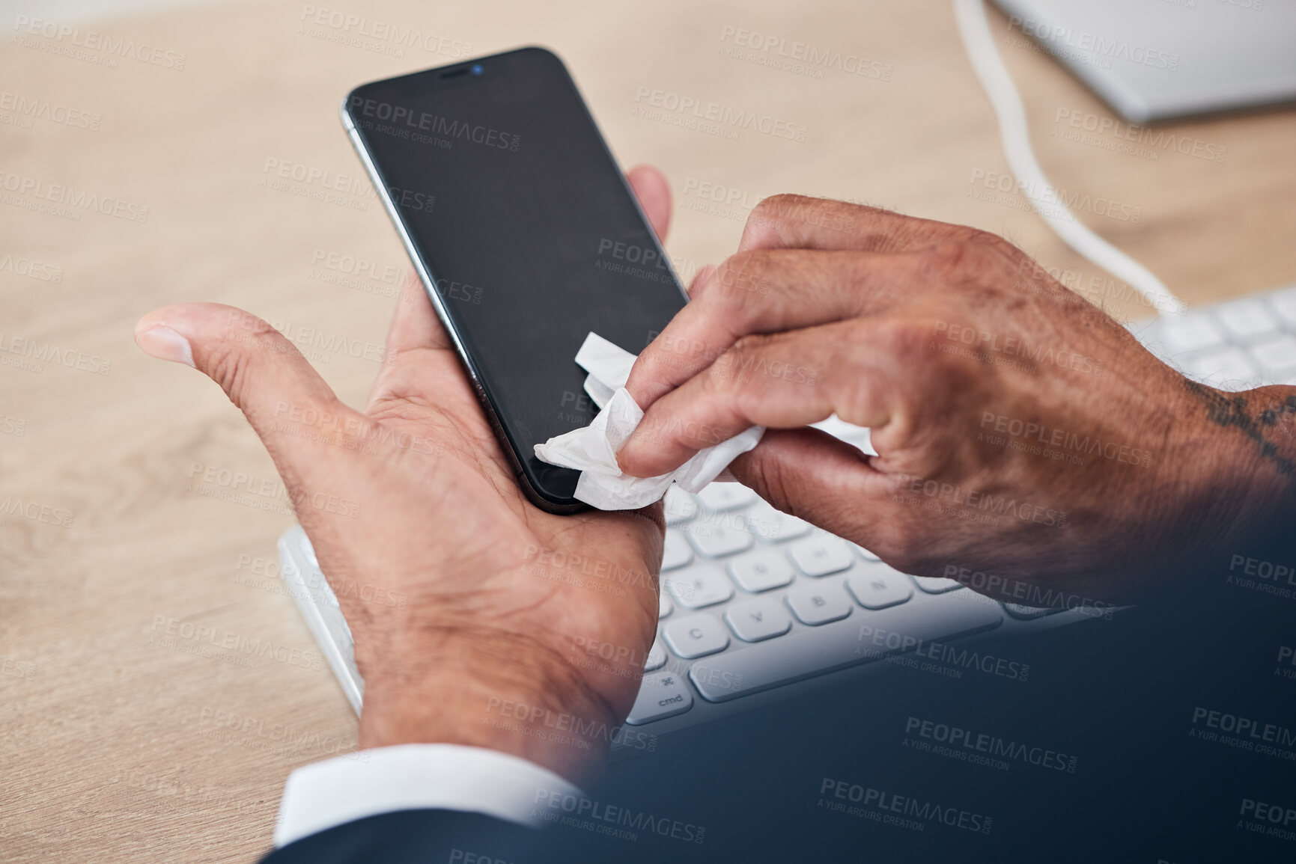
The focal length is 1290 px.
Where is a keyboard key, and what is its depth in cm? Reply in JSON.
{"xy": [843, 645], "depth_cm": 38.7}
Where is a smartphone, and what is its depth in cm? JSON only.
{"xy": [517, 239], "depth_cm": 41.8}
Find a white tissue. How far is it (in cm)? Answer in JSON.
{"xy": [616, 432], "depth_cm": 36.7}
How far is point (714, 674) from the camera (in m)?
0.37
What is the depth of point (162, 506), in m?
0.41
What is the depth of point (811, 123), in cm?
53.9
